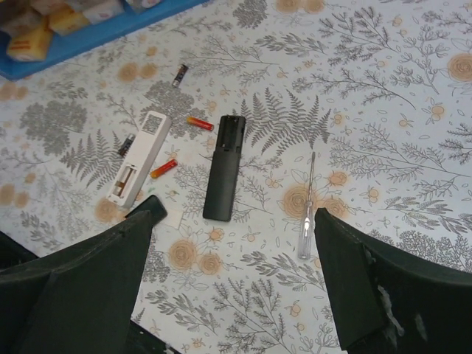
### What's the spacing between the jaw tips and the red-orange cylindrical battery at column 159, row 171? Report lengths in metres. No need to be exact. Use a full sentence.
The distance from the fingertips to the red-orange cylindrical battery at column 159, row 171 is 0.30 m.

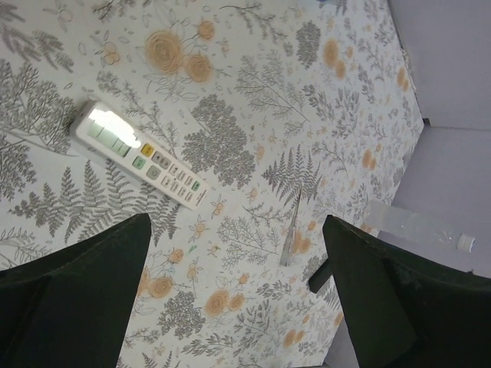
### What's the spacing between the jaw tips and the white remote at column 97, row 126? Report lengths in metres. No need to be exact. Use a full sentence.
The distance from the fingertips to the white remote at column 97, row 126 is 0.16 m.

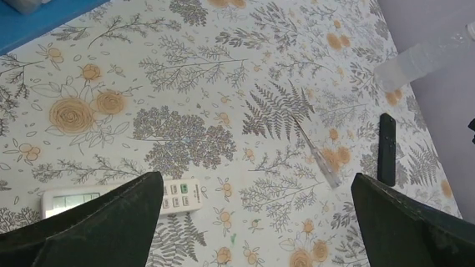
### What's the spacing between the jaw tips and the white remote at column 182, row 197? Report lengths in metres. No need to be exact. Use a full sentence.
The distance from the fingertips to the white remote at column 182, row 197 is 0.22 m.

